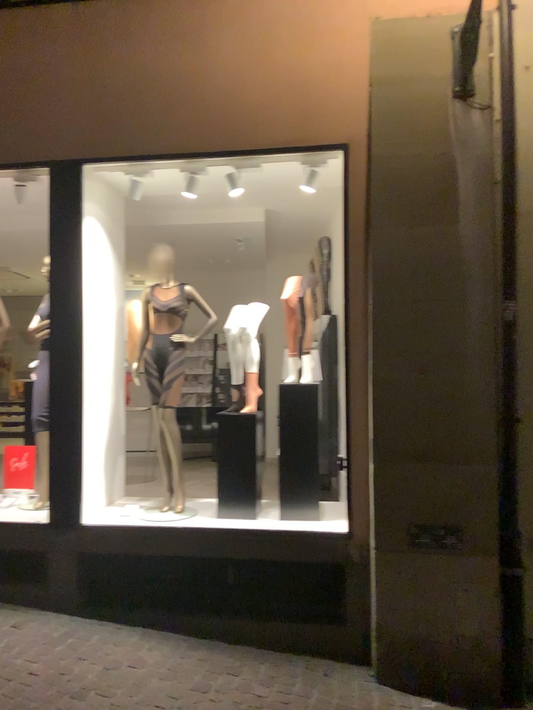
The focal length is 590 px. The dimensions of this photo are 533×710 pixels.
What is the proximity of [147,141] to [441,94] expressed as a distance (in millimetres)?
1860

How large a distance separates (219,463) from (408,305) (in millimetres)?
1612

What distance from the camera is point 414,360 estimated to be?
3453 millimetres

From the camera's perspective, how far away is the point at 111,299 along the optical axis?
4.44 metres

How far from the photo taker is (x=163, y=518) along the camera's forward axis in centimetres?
382

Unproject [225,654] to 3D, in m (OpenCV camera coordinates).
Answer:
(-0.24, 1.79, 3.43)

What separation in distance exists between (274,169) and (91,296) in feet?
5.03

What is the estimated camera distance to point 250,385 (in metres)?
4.05

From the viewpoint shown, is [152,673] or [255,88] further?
[255,88]

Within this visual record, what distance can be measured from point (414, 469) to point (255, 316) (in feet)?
4.91

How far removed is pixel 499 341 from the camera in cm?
341

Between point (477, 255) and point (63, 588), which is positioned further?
point (63, 588)

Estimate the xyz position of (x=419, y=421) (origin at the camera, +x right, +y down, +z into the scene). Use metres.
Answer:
(0.89, 0.43, 3.42)

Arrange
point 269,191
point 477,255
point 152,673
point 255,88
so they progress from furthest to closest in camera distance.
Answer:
point 269,191 > point 255,88 > point 477,255 > point 152,673

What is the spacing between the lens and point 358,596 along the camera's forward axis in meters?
3.53

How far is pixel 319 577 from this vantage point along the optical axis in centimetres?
379

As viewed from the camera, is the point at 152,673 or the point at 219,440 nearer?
the point at 152,673

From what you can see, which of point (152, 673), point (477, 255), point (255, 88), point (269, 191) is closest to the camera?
point (152, 673)

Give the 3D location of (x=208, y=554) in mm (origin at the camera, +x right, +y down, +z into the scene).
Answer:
(-363, 1320, 3746)

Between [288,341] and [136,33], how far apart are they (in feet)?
7.45

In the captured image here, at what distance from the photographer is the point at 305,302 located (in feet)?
13.4

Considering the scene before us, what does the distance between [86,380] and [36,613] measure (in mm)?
1499

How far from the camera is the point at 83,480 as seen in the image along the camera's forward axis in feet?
12.9
